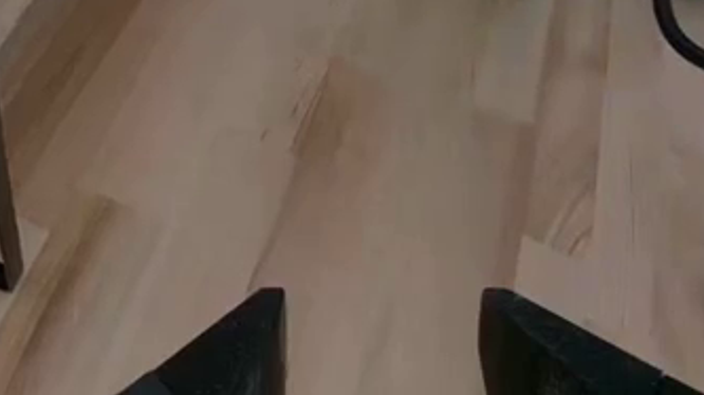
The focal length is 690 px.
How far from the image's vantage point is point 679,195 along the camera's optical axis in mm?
468

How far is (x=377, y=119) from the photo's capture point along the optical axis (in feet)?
1.322

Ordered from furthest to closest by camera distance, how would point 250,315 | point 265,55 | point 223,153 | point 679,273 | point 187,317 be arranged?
point 679,273 > point 265,55 > point 223,153 > point 187,317 > point 250,315

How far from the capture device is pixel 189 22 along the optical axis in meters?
0.385

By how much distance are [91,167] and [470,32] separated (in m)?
0.264

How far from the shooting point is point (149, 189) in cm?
33.4

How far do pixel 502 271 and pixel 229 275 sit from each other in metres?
0.156

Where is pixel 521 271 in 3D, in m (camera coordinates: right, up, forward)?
(0.096, -0.042, 0.394)

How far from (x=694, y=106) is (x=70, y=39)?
434 millimetres

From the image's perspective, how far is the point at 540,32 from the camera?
0.488 metres

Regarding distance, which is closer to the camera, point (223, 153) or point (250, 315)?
point (250, 315)

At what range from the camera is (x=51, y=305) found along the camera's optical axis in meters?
0.295

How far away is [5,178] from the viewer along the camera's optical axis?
0.723 ft

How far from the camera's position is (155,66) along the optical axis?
36.5cm

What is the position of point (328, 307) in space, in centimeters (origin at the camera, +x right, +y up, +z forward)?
(-1.2, -5.5, 34.2)

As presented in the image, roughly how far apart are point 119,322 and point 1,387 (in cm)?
5.4

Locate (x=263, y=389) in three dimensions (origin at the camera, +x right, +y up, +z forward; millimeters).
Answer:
(-11, -24, 84)

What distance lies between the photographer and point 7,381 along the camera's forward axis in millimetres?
276

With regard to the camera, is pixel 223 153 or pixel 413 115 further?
pixel 413 115

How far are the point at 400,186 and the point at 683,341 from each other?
7.82 inches

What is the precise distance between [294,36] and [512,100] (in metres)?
0.148

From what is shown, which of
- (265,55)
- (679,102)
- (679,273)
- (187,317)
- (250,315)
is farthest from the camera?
(679,102)

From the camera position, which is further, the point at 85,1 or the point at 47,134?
the point at 85,1
